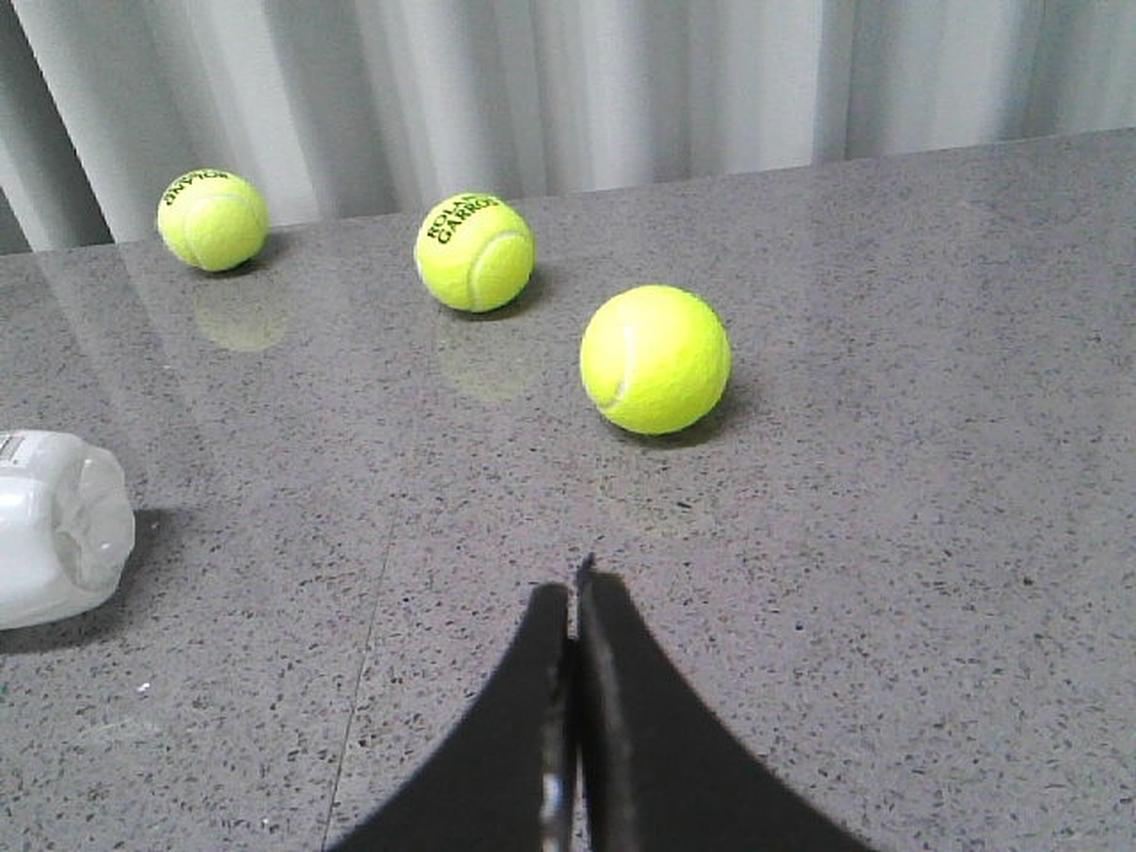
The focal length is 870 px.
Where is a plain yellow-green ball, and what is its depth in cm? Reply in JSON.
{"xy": [657, 345], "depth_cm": 36.6}
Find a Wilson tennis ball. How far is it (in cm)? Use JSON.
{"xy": [474, 247], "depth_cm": 47.6}
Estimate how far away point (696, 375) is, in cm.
37.0
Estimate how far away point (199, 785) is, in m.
0.280
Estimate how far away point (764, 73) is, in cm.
62.7
